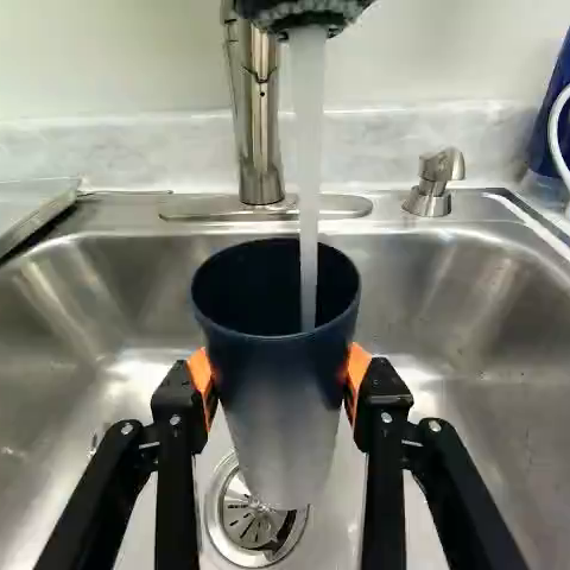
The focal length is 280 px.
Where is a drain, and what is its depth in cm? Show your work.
Location: (255, 534)
Edges: (209, 491), (290, 550)
Size in the image = √((290 − 209)² + (550 − 491)²) = 100 px
Physical size ≈ 10.4 cm
Depth = focal length × physical size ÷ size in the image = 280 × 10.4 ÷ 100 = 29.1 cm
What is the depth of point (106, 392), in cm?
39.1
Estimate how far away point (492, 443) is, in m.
0.304
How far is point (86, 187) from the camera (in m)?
0.424
